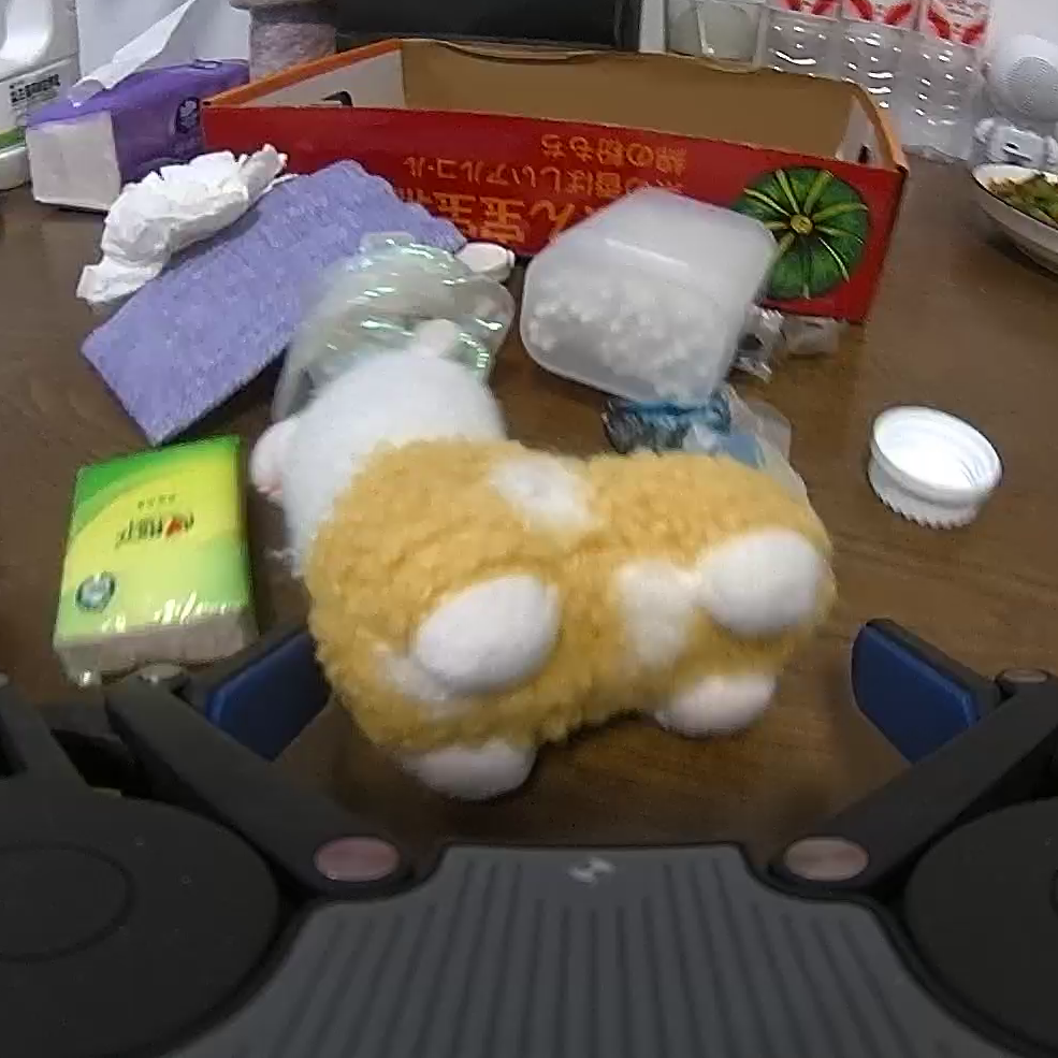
The frosted plastic tub at (x=647, y=296) is the destination. Which way should the white bottle cap at (x=933, y=466) be pushed: left or right?
left
Looking at the gripper camera image, is the frosted plastic tub at (x=647, y=296) narrower than 160 millimetres?
yes
right or left: where does the white-and-yellow plush sheep have to go to get to the white bottle cap at (x=933, y=466)?
right
